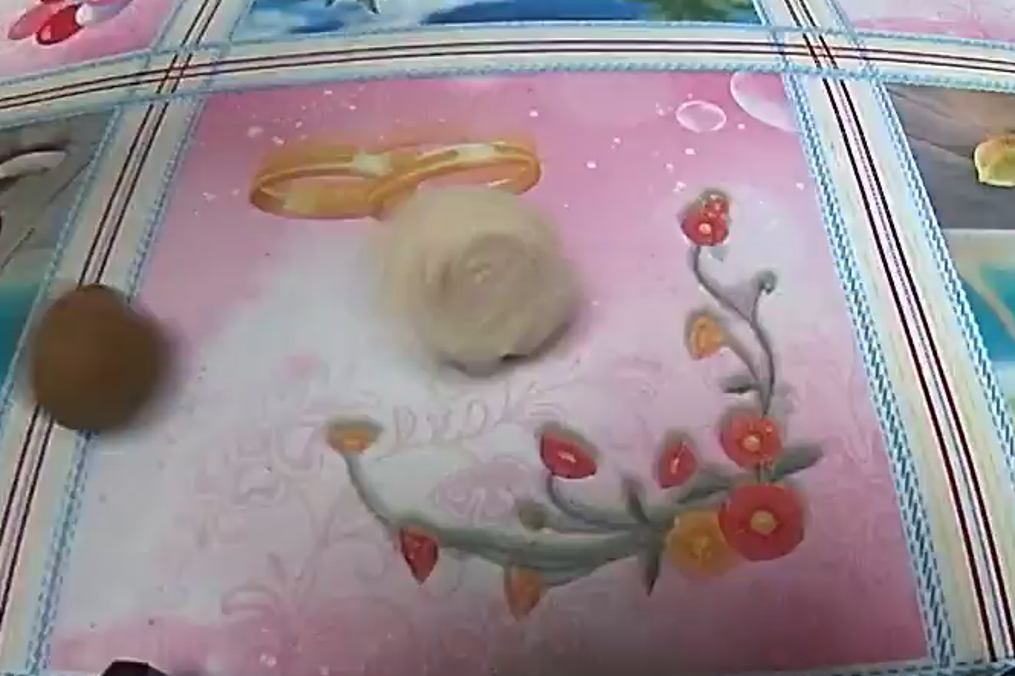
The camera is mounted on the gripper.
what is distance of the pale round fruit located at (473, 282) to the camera 0.153 metres
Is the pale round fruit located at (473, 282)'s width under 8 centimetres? yes
